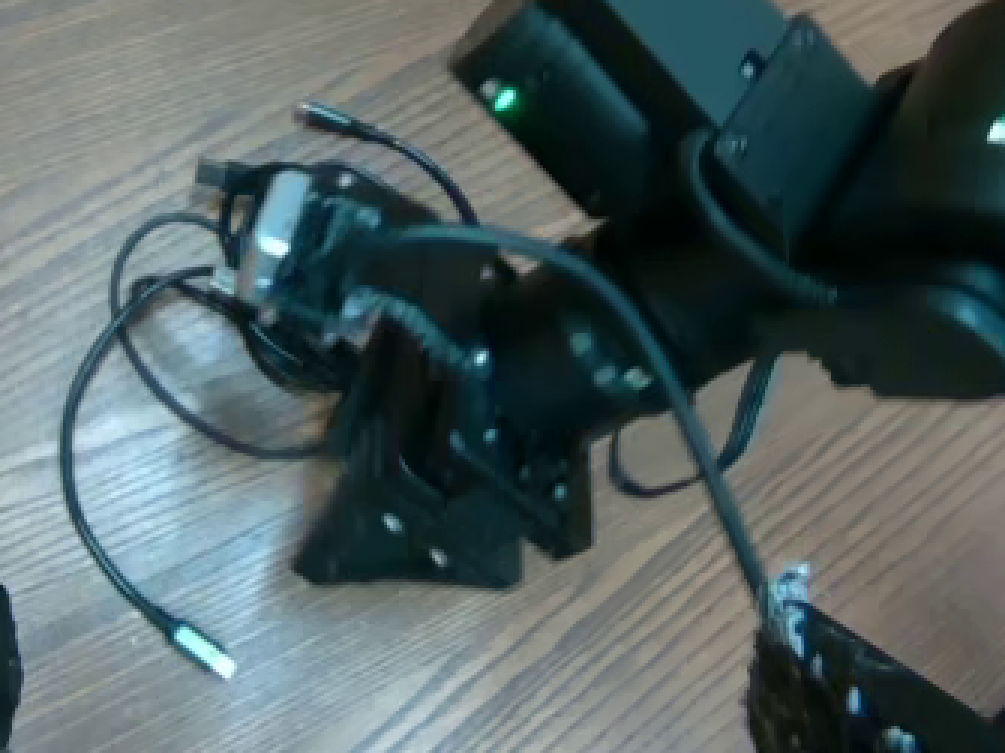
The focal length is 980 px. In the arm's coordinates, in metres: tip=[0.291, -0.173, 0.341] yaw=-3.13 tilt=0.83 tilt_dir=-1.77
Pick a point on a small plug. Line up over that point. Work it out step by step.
Small plug: pixel (190, 640)
Spot straight below the gripper: (212, 648)
Gap right in the picture ≈ -0.010 m
Gap up in the picture ≈ 0.003 m
Picture right, in the arm's axes = (cos(yaw), sin(yaw)) = (cos(-3.13), sin(-3.13)) = (-1.000, -0.012)
Picture up, in the arm's axes = (-sin(yaw), cos(yaw)) = (0.012, -1.000)
Move = gap right × picture right + gap up × picture up = -0.010 × (-1.000, -0.012) + 0.003 × (0.012, -1.000) = (0.010, -0.003) m
New position = tip + move = (0.291, -0.173) + (0.010, -0.003) = (0.301, -0.176) m
Length of the move = √(0.010² + (-0.003)²) = 0.010 m
Lined up already (within 0.02 m)? 0.010 < 0.02, so yes
